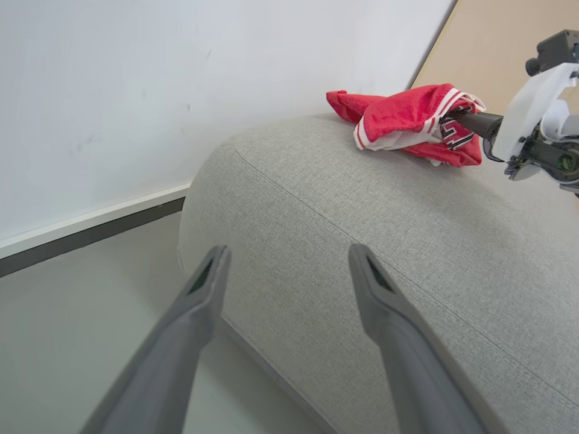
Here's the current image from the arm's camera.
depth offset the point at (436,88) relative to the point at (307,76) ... -43cm
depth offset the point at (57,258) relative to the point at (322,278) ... 22cm
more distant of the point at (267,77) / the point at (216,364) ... the point at (267,77)
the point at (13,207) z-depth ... 42cm
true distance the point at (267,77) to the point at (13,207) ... 55cm
